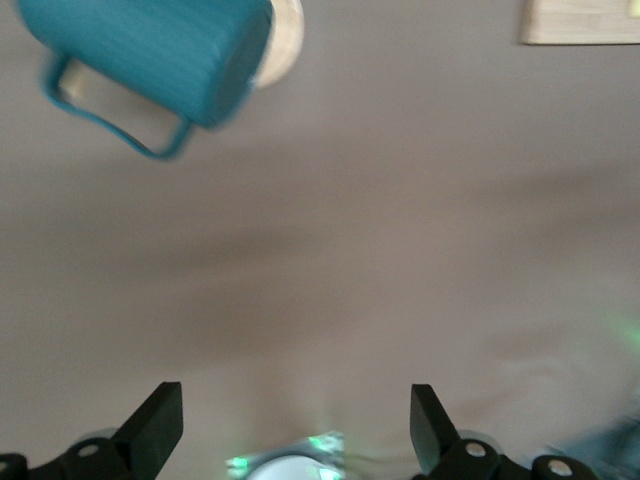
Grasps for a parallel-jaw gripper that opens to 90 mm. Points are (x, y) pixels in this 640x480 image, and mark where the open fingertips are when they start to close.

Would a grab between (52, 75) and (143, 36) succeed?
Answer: No

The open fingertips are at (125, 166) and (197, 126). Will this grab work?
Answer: Yes

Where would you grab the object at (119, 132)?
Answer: [[122, 150], [131, 121]]

